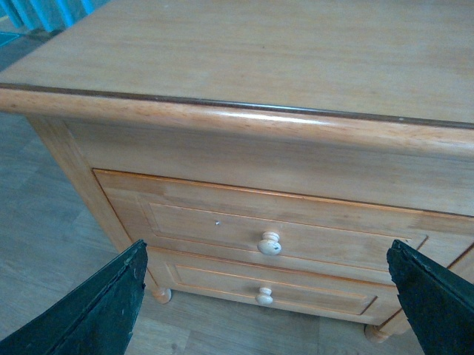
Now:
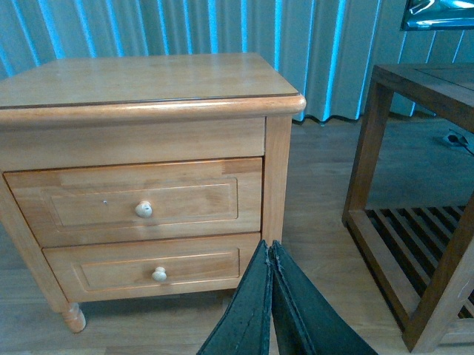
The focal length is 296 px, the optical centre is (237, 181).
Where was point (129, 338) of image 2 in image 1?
[213, 326]
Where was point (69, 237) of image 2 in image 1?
[167, 242]
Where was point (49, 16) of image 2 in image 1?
out of view
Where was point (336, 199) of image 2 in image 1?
out of view
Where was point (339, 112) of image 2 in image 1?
out of view
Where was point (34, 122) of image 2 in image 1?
[135, 122]
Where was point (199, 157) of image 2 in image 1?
[383, 201]
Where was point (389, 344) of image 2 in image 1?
out of view
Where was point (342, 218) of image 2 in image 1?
out of view
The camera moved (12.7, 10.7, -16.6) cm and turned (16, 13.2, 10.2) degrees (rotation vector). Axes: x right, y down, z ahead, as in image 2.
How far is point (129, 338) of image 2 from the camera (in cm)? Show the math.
Same point in image 1: (213, 326)
Lens distortion: small
Corrected for the turn = (213, 326) rotated by (-16, -13.2, -10.2) degrees = (171, 468)
Disparity in y = 468 − 338 = 130 px
Pixels from centre = 468 − 181 = 287 px
Depth = (focal length × move down − pixels from centre × move ahead) ÷ disparity = (296 × 10.7 − 287 × (-16.6)) ÷ 130 = (3167.2 − (-4764.2)) ÷ 130 = 7931.4 ÷ 130 = 61.0 cm
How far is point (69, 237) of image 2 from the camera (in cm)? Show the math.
Same point in image 1: (167, 242)
Lens distortion: small
Corrected for the turn = (167, 242) rotated by (-16, -13.2, -10.2) degrees = (99, 368)
Disparity in y = 368 − 237 = 131 px
Pixels from centre = 368 − 181 = 187 px
Depth = (focal length × move down − pixels from centre × move ahead) ÷ disparity = (296 × 10.7 − 187 × (-16.6)) ÷ 131 = (3167.2 − (-3104.2)) ÷ 131 = 6271.4 ÷ 131 = 47.9 cm
